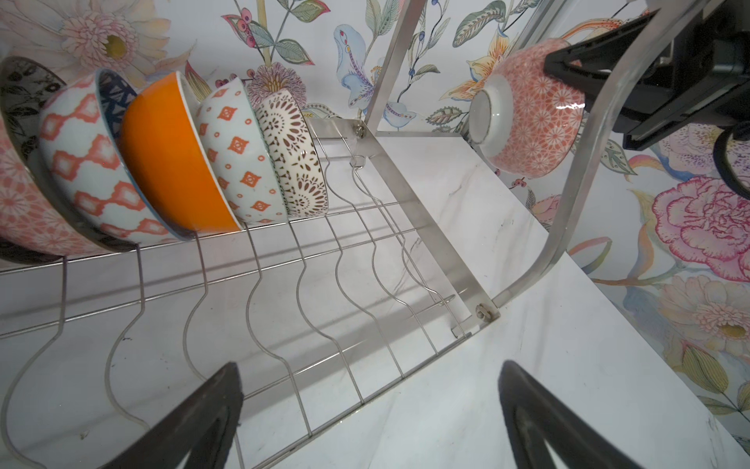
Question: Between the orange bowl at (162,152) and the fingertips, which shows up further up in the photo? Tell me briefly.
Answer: The orange bowl at (162,152) is further up in the photo.

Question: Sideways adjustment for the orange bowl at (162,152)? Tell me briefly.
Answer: 12.3 cm to the left or so.

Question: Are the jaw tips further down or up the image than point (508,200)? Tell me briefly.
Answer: In the image, the jaw tips appear further down.

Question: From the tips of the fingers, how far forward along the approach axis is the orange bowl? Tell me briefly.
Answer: It's 9.5 cm.

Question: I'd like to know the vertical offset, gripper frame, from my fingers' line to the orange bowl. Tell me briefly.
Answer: Just 5.6 cm up.

